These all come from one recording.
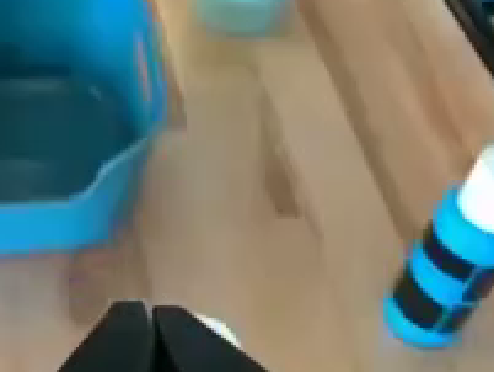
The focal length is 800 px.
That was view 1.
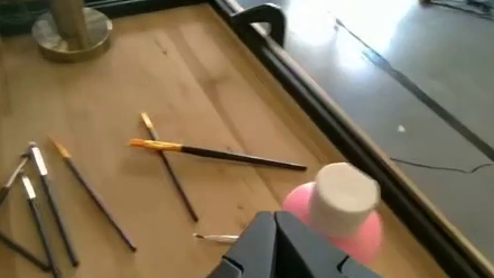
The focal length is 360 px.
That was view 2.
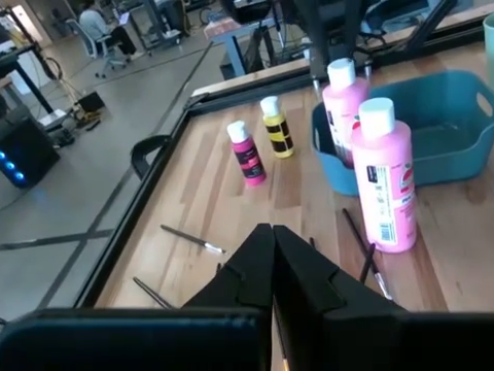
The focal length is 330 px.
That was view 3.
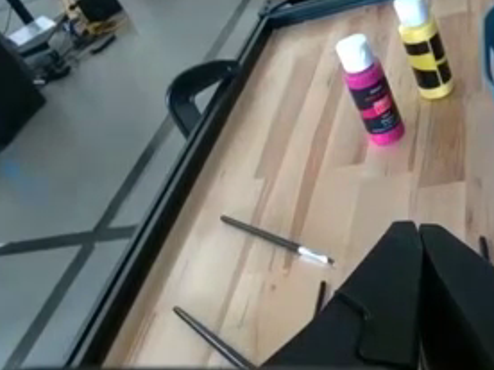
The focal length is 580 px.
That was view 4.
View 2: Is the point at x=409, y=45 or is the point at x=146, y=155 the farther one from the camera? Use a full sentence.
Ranking the point at x=409, y=45 and the point at x=146, y=155 by depth, the farther comes out as the point at x=409, y=45.
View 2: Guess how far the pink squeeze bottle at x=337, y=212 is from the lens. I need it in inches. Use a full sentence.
The camera's distance to the pink squeeze bottle at x=337, y=212 comes out to 5.8 inches.
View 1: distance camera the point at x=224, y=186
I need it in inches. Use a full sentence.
The depth of the point at x=224, y=186 is 16.3 inches.
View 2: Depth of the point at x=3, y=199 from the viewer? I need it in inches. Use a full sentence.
From the lens, the point at x=3, y=199 is about 12.5 inches away.
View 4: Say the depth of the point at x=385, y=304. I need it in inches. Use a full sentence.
The point at x=385, y=304 lies at roughly 2.8 inches from the camera.
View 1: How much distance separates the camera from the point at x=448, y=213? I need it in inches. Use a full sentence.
The image puts the point at x=448, y=213 at a depth of 12.9 inches.
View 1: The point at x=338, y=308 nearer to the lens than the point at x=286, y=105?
Yes
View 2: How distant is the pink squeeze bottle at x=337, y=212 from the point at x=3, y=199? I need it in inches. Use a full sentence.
Measured in 3D, the distance from the point at x=3, y=199 to the pink squeeze bottle at x=337, y=212 is 12.1 inches.
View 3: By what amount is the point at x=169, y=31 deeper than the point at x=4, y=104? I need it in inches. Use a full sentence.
The depth of the point at x=169, y=31 exceeds that of the point at x=4, y=104 by 97.6 inches.
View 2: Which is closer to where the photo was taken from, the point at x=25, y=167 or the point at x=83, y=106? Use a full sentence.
Comparing the point at x=25, y=167 with the point at x=83, y=106, the nearer to the camera is the point at x=25, y=167.
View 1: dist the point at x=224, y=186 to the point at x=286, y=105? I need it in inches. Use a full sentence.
The segment joining the point at x=224, y=186 and the point at x=286, y=105 has a length of 2.9 inches.
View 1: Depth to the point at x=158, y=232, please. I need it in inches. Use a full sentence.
In camera coordinates, the point at x=158, y=232 has a depth of 15.3 inches.
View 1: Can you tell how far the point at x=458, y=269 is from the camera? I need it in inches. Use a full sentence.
The point at x=458, y=269 sits 13.0 inches from the camera.
